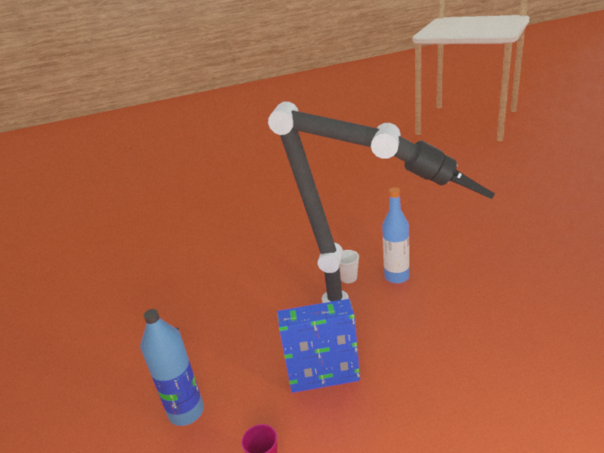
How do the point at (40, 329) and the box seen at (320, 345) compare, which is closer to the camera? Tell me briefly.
the box seen at (320, 345)
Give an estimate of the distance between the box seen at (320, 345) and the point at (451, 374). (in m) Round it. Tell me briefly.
That's roughly 0.34 meters.
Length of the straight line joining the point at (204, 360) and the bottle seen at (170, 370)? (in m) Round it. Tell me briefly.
It's about 0.27 meters.
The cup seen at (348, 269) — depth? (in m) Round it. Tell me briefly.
1.53 meters or so.
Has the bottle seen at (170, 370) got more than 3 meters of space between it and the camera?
No
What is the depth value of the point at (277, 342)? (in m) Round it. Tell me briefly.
Estimated at 1.39 meters.
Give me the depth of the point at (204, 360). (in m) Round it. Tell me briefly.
About 1.36 meters from the camera.
